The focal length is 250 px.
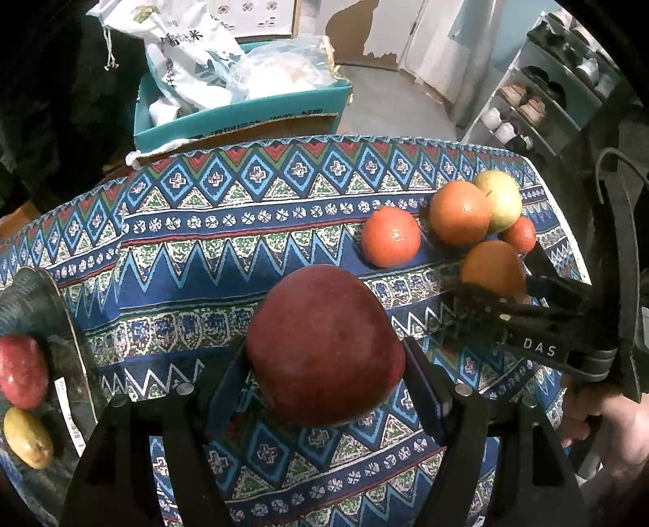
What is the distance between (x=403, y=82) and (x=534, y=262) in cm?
155.7

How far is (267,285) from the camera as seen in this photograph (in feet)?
0.56

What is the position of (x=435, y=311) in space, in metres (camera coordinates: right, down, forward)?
(0.099, 0.033, 0.200)

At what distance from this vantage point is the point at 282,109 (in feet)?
1.04

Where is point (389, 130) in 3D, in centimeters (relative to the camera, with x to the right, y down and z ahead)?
(27.5, -59.3, 88.4)

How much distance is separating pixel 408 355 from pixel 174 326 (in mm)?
135

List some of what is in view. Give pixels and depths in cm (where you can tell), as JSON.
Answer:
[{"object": "red apple", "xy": [325, 345], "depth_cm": 7.9}, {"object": "dark basket", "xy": [29, 296]}]

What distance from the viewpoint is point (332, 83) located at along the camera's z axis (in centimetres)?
31.5

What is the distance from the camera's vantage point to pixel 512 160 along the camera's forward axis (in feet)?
0.97

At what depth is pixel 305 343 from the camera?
3.13 inches

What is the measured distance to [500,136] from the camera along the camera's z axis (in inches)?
28.09

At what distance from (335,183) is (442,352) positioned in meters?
0.18

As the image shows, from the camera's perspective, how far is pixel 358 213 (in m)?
0.21

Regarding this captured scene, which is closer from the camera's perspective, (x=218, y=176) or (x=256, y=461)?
(x=256, y=461)

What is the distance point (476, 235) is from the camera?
0.19 metres

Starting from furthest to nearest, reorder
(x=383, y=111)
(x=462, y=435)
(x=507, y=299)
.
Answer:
(x=383, y=111)
(x=507, y=299)
(x=462, y=435)

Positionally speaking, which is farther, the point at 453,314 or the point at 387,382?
the point at 453,314

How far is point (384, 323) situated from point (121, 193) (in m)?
0.25
